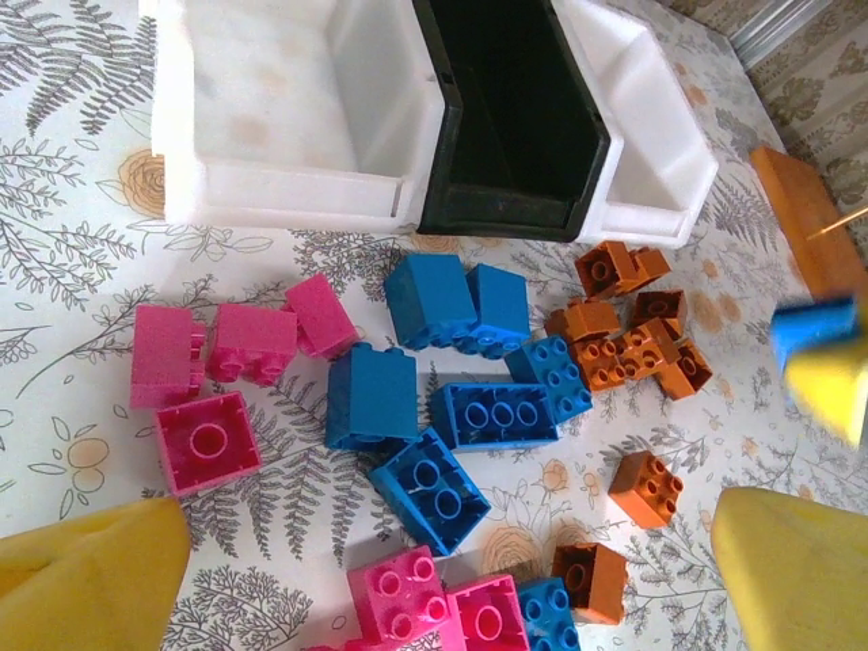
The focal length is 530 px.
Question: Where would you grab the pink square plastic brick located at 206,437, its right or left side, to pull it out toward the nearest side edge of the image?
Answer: left

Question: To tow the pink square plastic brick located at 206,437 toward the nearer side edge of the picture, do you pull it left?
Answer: yes

